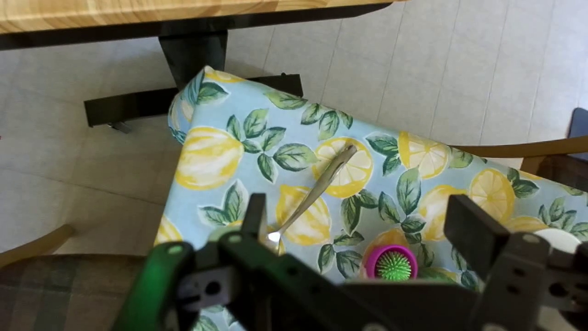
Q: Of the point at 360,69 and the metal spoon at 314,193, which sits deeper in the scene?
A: point at 360,69
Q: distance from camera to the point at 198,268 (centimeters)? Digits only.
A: 11.0
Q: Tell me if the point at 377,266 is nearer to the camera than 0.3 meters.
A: No.
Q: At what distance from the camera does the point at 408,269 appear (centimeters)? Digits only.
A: 39.4
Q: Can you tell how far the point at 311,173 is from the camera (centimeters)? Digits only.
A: 40.6
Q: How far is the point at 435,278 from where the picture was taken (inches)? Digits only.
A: 15.7
